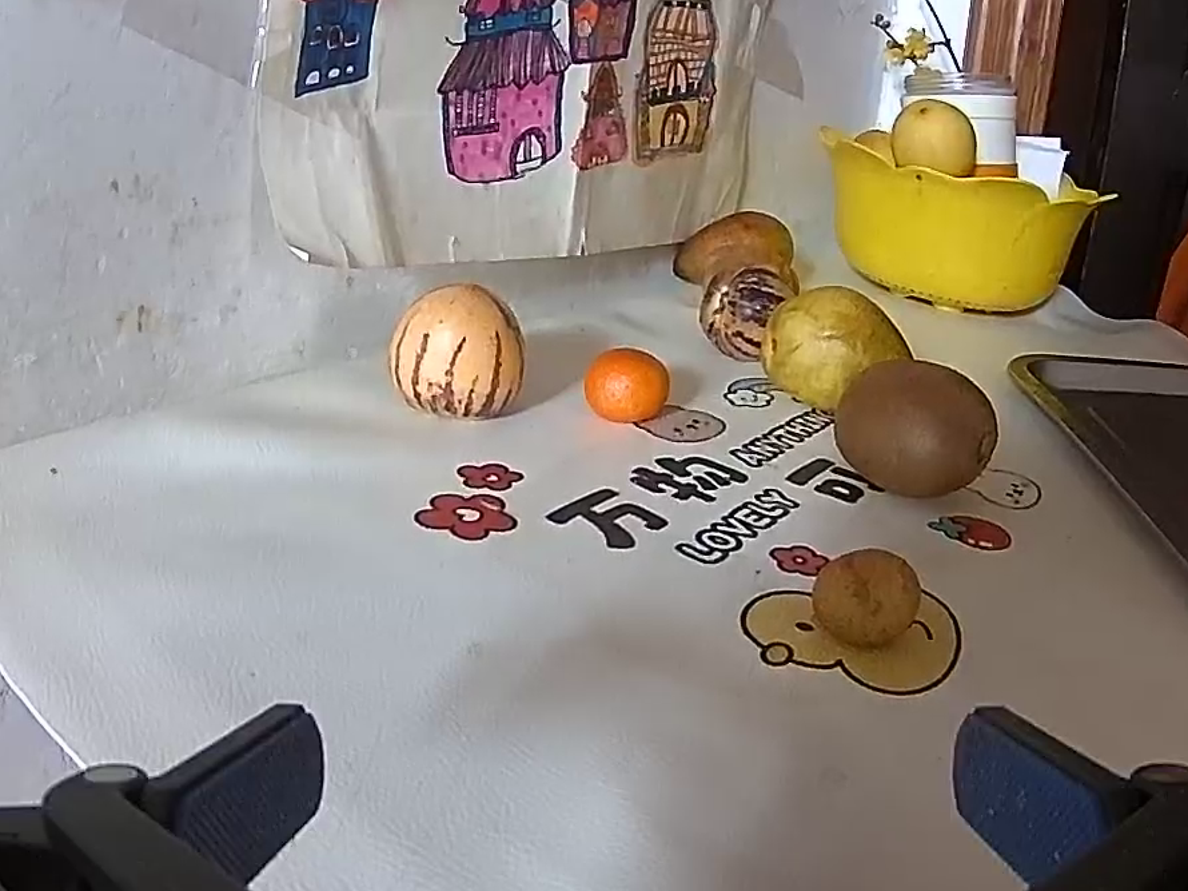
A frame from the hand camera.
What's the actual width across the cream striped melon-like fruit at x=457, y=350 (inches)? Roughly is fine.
Approximately 2 in
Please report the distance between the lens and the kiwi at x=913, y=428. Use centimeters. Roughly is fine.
Approximately 35 cm
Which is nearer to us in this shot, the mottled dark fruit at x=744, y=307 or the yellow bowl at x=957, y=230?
The mottled dark fruit
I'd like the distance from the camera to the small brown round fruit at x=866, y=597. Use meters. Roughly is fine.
Approximately 0.26 m
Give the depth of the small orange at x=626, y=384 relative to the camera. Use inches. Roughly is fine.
Approximately 15 in
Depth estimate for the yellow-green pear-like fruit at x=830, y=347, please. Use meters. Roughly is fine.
Approximately 0.41 m
